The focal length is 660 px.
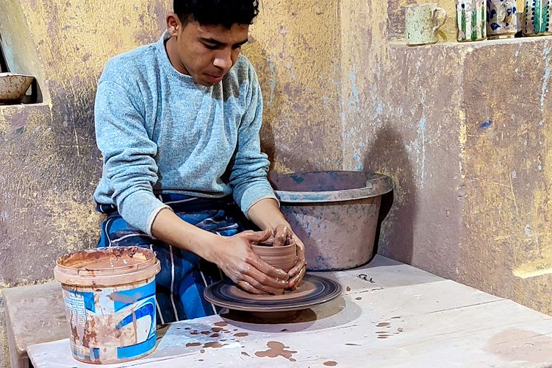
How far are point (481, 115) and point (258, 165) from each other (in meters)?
0.83

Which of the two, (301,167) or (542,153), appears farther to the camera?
(301,167)

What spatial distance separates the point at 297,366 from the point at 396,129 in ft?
4.19

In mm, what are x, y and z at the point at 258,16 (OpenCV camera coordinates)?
(-74, -701, 2745)

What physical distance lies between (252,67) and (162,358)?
3.99ft

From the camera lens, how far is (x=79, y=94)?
8.33ft

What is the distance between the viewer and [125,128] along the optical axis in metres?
2.13

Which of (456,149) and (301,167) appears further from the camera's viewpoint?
(301,167)

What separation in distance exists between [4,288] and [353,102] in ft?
5.35

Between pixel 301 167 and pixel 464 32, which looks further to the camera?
pixel 301 167

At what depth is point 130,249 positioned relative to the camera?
1866mm

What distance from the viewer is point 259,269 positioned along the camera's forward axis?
75.8 inches

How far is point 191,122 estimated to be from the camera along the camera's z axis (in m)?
2.29

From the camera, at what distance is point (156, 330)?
6.04ft

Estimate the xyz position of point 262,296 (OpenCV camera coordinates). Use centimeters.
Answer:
(-4, 33, 193)

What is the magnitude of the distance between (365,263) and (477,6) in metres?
1.07

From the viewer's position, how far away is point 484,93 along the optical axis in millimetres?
2332

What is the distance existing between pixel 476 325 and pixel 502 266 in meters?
0.64

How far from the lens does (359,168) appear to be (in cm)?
293

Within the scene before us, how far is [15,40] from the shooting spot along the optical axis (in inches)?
107

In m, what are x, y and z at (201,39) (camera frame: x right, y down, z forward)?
(-0.23, -0.46, 2.06)
